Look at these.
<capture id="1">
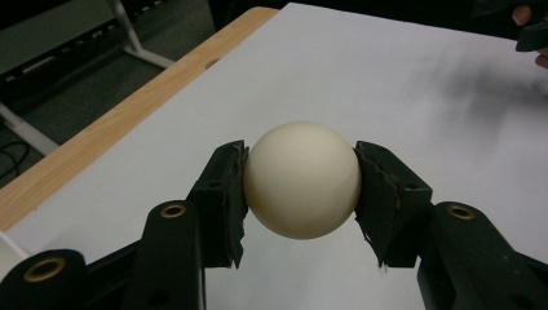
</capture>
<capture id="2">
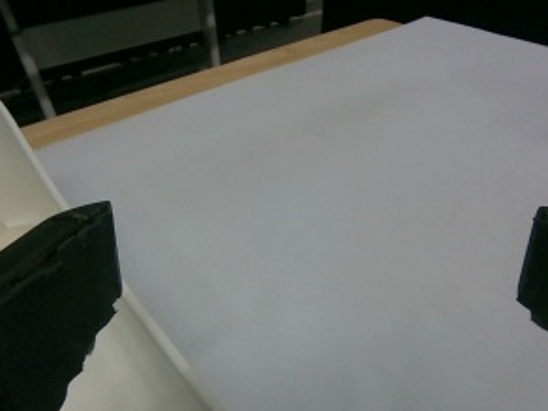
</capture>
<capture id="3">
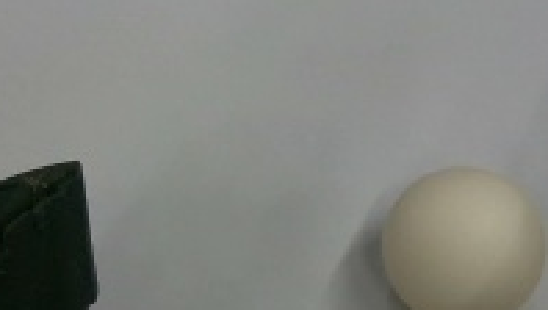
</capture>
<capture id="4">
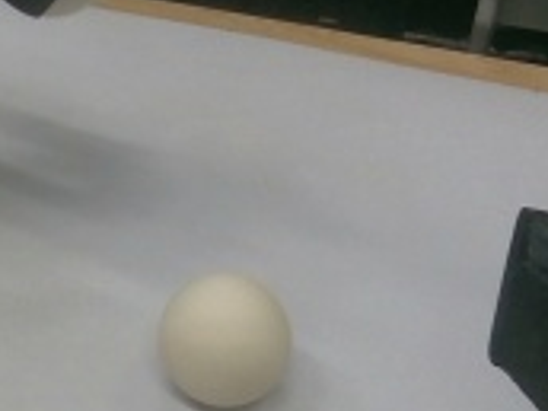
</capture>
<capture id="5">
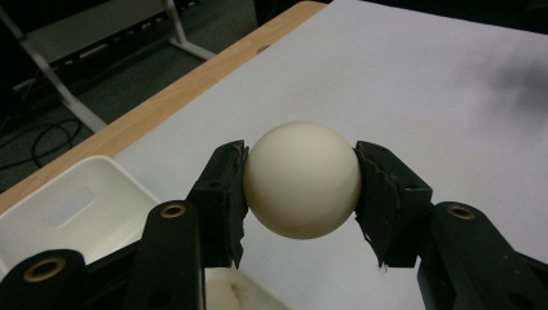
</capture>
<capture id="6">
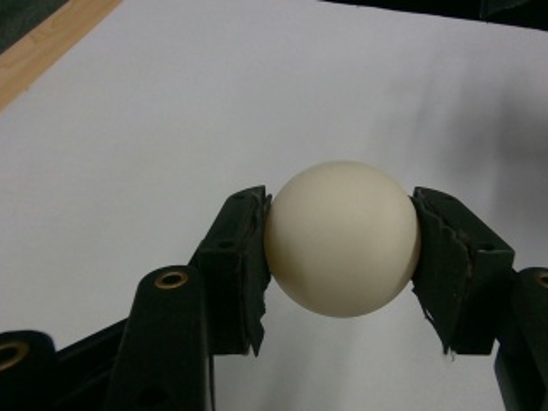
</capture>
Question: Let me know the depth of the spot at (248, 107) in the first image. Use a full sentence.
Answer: The depth at the spot at (248, 107) in the first image is 40.9 centimeters.

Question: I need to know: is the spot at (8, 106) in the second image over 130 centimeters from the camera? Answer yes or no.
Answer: yes

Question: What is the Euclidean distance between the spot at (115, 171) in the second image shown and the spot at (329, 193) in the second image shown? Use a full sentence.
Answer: Measured in 3D, the distance from the spot at (115, 171) in the second image shown to the spot at (329, 193) in the second image shown is 18.1 centimeters.

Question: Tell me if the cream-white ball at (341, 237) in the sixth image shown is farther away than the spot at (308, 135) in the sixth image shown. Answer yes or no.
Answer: no

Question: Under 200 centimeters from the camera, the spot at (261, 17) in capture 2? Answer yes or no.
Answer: no

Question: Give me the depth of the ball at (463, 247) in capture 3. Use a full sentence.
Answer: The ball at (463, 247) in capture 3 appears at a camera distance of 13.0 centimeters.

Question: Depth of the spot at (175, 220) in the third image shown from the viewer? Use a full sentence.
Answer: Seen from the camera, the spot at (175, 220) in the third image shown lies at a depth of 17.9 centimeters.

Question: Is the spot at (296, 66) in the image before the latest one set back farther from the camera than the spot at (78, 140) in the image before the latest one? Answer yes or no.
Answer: no

